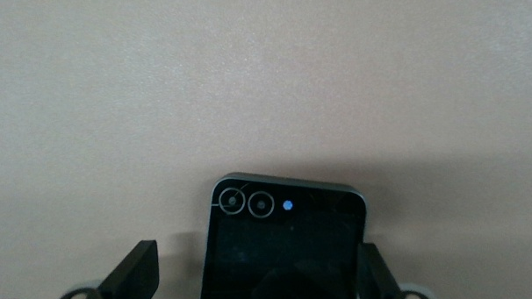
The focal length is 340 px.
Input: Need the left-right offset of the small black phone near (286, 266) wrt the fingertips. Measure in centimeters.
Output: right by 1.2 centimeters
